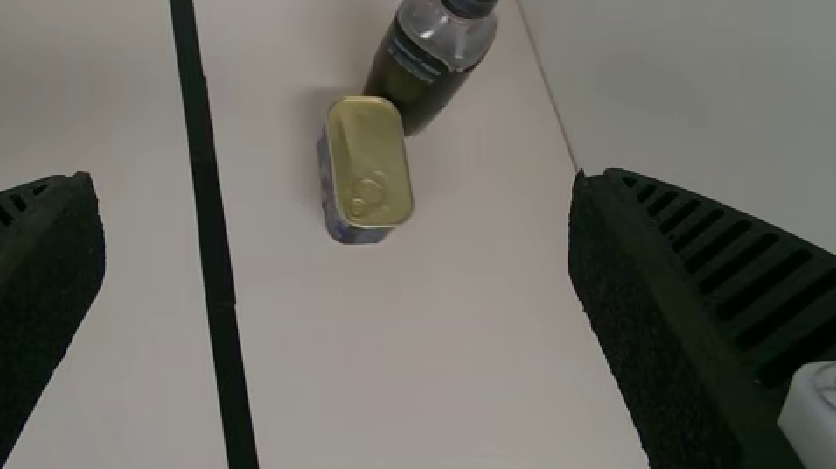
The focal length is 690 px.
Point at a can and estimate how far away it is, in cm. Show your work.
Location: (362, 163)
Edge pixels: (356, 97), (372, 241)
Apparent span = √((372 - 356)² + (241 - 97)²) = 145 px
Actual span ≈ 10.5 cm
Distance from the camera = focal length · actual span / apparent span = 690 · 10.5 / 145 = 50.0 cm
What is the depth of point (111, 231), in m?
0.457
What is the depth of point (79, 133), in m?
0.480
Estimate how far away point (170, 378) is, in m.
0.428
